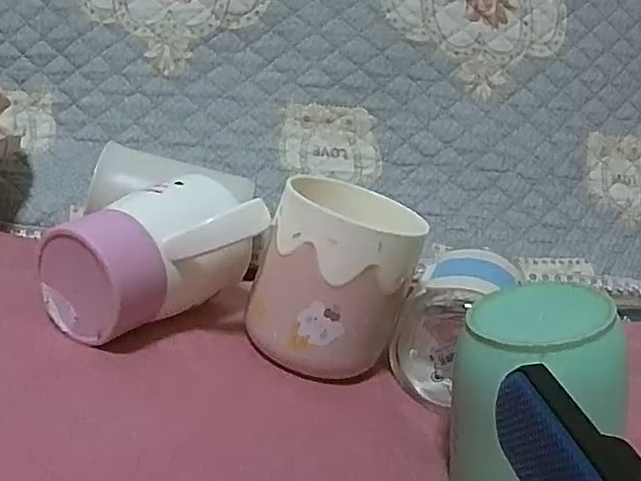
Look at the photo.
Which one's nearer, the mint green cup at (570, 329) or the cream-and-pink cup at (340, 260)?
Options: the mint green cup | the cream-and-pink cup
the mint green cup
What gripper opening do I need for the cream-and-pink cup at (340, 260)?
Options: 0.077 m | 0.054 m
0.077 m
